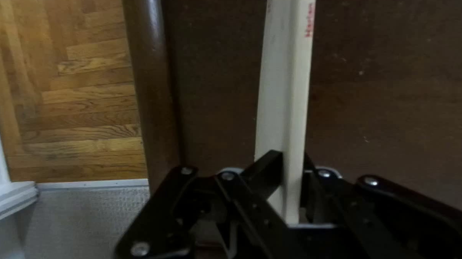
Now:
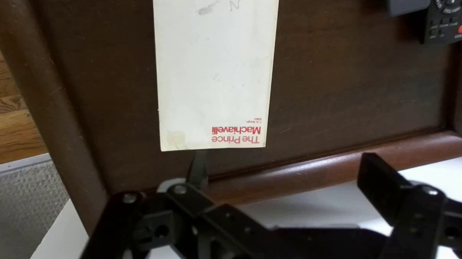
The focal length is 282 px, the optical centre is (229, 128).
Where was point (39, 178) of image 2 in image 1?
[135, 199]
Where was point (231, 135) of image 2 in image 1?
moved
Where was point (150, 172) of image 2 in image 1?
hidden
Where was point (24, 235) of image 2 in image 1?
[111, 249]
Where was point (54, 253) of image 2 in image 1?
out of view
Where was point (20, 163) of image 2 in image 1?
[125, 183]
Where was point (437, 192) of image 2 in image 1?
on the gripper
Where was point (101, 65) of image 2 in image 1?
[212, 109]
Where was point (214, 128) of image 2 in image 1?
moved
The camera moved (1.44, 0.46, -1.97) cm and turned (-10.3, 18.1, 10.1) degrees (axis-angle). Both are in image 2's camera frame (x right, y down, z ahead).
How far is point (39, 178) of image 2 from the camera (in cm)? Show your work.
Match in image 1: (135, 199)
Lens distortion: small
Without the rotation = (135, 199) rotated by (10.3, -18.1, -10.1) degrees = (39, 180)
Parallax in y = 180 - 178 = 2 px, too small to triangulate
Estimated depth ≈ 101.6 cm
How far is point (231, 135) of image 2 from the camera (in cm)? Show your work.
Match in image 1: it moved, so can't triangulate
Estimated depth ≈ 33.4 cm
